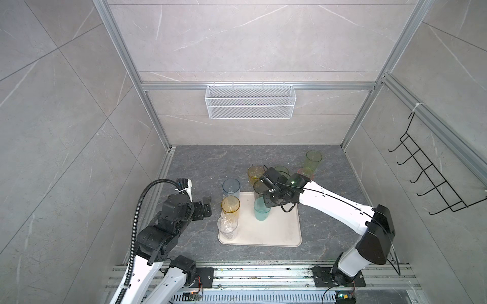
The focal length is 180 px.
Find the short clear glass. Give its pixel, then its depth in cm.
(227, 222), 84.9 cm
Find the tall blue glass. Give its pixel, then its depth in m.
(231, 184), 0.874 m
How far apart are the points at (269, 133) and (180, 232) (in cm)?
84.8
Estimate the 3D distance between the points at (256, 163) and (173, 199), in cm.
70.5
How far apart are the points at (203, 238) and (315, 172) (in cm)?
71.4
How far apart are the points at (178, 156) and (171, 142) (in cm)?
14.5
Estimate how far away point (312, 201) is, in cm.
52.5
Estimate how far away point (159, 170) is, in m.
1.177
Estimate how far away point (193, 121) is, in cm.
112.5
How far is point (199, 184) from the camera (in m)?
1.044
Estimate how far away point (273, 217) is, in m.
0.918
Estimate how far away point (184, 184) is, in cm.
59.2
